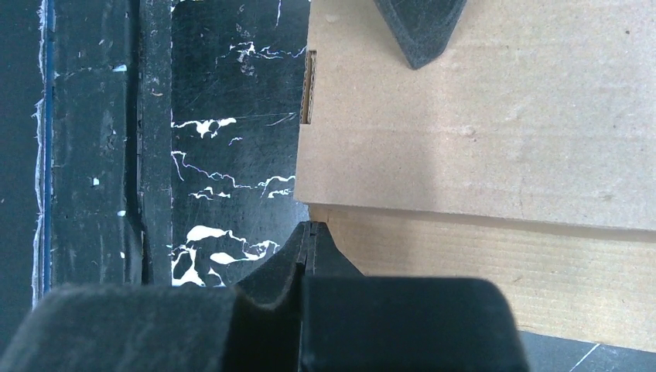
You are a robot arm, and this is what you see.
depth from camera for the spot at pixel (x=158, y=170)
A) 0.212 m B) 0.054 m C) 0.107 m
A
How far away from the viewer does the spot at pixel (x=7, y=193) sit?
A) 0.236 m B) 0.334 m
A
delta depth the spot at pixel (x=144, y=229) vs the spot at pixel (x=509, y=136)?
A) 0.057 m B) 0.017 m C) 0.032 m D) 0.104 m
D
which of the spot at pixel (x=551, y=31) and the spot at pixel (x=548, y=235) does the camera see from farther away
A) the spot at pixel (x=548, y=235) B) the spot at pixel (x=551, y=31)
A
